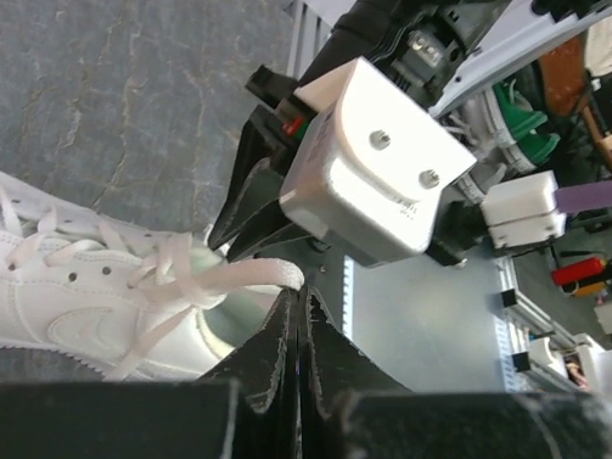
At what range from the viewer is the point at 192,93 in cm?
46.2

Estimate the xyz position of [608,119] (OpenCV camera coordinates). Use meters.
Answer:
(2.153, -0.778, 3.383)

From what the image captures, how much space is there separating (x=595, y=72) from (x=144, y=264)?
32.30 inches

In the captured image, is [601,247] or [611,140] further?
[601,247]

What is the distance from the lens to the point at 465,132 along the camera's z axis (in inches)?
30.89

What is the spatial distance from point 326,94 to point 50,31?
0.305 metres

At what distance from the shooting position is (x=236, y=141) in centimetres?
48.0

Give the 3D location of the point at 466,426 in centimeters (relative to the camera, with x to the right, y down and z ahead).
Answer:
(1.1, 1.3, 3.2)

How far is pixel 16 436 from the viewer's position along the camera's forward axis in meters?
0.031

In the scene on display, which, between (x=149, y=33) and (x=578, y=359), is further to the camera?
(x=578, y=359)

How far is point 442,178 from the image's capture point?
0.456 feet

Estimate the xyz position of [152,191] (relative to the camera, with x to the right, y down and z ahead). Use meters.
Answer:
(-0.123, -0.030, 0.381)

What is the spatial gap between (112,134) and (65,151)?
0.146 ft

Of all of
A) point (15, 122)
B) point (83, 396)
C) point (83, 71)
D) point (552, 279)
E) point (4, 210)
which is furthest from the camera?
point (552, 279)

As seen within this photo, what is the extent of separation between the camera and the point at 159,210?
0.379 metres

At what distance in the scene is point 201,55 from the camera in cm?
49.4

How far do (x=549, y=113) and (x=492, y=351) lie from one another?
1.343 ft

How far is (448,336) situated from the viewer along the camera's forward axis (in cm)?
62.7

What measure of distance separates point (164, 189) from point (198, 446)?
37.8 centimetres

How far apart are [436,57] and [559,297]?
4060mm

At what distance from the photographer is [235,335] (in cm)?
32.5

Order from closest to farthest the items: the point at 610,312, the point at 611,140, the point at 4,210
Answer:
the point at 4,210, the point at 611,140, the point at 610,312
